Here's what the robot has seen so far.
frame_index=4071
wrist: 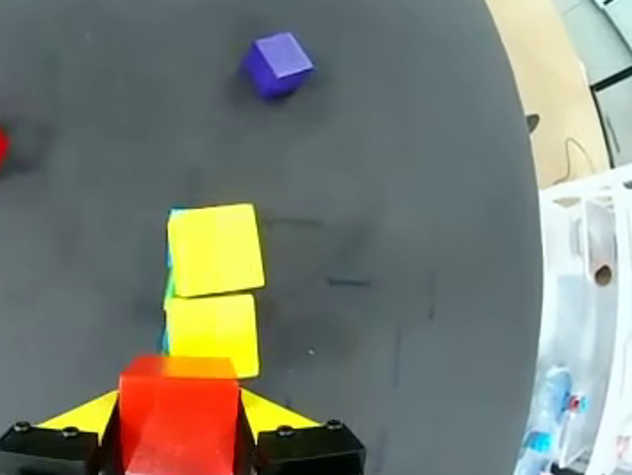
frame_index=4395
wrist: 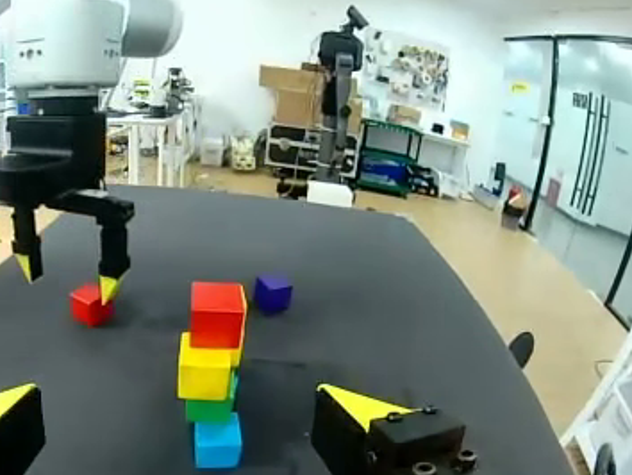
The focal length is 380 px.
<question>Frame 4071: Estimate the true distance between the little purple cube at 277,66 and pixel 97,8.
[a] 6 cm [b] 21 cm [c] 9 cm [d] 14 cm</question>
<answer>d</answer>
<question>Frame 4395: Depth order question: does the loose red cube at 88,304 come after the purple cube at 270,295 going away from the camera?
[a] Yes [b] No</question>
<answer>b</answer>
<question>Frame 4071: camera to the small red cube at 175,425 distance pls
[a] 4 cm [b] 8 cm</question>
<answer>b</answer>
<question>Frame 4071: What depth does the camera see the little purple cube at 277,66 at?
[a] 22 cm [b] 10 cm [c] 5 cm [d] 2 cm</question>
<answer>a</answer>
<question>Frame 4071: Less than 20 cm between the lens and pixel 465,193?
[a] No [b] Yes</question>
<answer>a</answer>
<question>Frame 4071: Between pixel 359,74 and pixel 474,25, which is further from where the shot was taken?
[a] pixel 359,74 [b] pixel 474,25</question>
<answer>b</answer>
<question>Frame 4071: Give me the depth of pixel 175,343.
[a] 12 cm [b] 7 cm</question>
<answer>a</answer>
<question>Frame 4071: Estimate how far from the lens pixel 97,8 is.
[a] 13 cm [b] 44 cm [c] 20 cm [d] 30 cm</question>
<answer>c</answer>
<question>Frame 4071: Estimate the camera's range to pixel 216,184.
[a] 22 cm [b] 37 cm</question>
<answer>a</answer>
